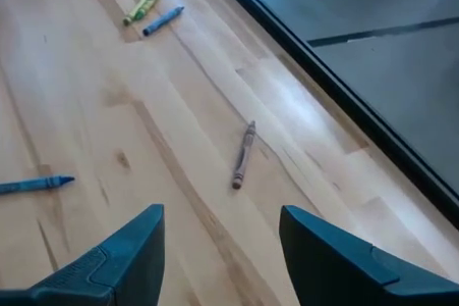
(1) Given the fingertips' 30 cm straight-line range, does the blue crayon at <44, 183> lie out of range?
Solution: no
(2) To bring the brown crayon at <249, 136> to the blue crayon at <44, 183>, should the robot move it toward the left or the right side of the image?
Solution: left
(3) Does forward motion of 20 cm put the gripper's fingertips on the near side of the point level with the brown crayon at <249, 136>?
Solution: yes
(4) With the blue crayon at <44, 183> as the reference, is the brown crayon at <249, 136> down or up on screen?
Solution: up
